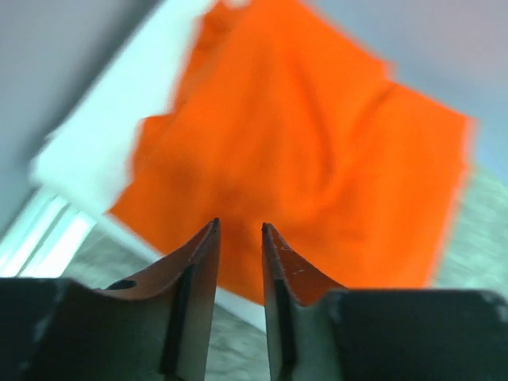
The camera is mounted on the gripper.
Please say distance from gripper finger tip until the orange cloth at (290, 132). Measure in cm. Tell me briefly.
Answer:
Approximately 8.9 centimeters.
